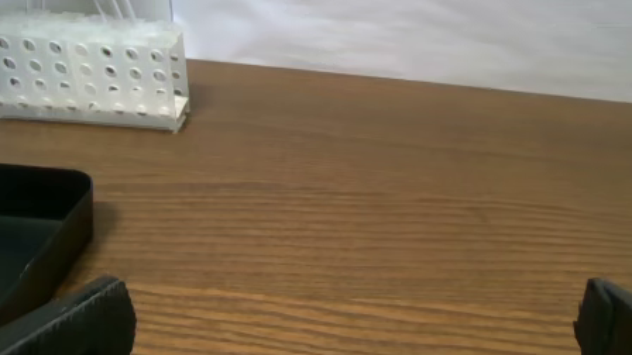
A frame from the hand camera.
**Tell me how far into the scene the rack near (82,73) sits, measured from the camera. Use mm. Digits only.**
444

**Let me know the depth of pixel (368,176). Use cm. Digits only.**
42.9

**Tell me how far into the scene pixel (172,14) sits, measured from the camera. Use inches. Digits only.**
23.5

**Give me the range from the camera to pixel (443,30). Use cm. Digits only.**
57.4

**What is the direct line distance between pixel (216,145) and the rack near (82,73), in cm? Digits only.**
13.8

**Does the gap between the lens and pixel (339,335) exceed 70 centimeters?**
No.

